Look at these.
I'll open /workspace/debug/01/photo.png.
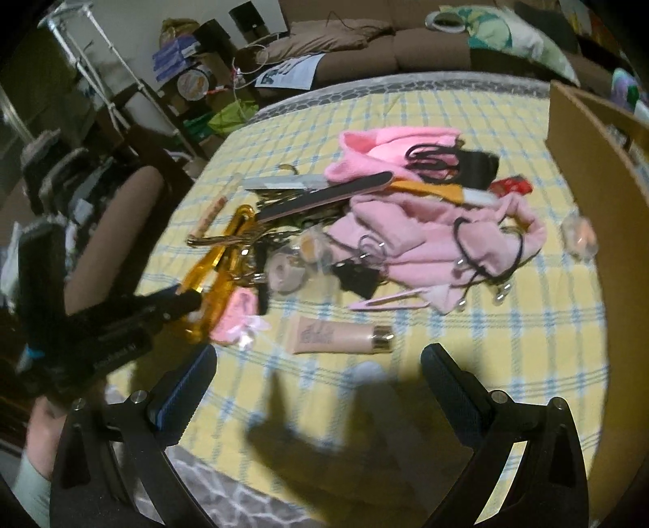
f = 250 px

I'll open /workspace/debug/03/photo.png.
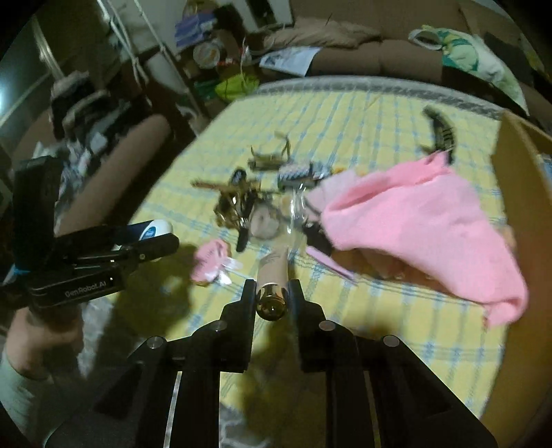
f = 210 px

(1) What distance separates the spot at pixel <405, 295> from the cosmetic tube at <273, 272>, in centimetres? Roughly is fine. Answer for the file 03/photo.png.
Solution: Between the spot at pixel <405, 295> and the cosmetic tube at <273, 272>, the distance is 11cm.
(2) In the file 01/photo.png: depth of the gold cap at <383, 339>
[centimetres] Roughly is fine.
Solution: The gold cap at <383, 339> has a depth from the camera of 14cm.
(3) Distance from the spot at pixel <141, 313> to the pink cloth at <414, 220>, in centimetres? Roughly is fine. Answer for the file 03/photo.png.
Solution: The vector from the pink cloth at <414, 220> to the spot at pixel <141, 313> has a length of 28cm.
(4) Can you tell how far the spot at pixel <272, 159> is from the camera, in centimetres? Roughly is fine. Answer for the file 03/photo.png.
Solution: The depth of the spot at pixel <272, 159> is 28cm.
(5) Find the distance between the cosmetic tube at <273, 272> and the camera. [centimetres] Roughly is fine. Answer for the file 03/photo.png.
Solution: Relative to the camera, the cosmetic tube at <273, 272> sits at a depth of 13cm.
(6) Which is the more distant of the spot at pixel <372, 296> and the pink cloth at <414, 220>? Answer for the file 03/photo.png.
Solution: Of the spot at pixel <372, 296> and the pink cloth at <414, 220>, the one sitting further away is the spot at pixel <372, 296>.
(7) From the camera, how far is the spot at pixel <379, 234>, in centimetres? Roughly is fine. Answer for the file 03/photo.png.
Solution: From the lens, the spot at pixel <379, 234> is about 12cm away.
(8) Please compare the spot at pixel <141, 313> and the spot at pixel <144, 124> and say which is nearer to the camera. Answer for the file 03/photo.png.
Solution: Of the spot at pixel <141, 313> and the spot at pixel <144, 124>, the shallower in depth is the spot at pixel <141, 313>.
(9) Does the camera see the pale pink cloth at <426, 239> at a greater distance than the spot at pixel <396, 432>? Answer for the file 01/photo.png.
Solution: Yes
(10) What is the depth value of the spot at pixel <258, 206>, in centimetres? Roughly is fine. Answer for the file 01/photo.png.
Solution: The photo places the spot at pixel <258, 206> at a depth of 27cm.
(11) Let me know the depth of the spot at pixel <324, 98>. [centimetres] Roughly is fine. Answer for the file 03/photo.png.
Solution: From the lens, the spot at pixel <324, 98> is about 35cm away.
